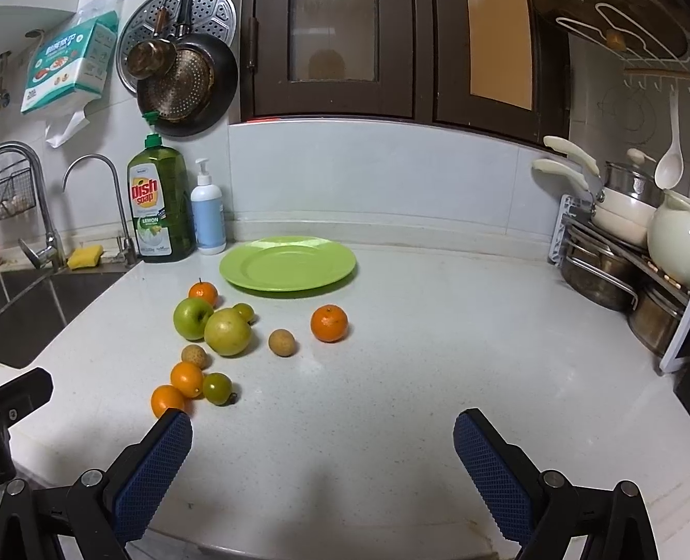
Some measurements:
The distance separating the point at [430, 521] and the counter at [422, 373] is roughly 6.3 inches.
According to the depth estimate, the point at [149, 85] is 18.2 inches from the camera.
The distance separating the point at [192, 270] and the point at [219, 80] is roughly 14.5 inches.
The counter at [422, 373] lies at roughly 12.4 inches from the camera.
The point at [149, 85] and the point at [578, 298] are 37.0 inches apart.
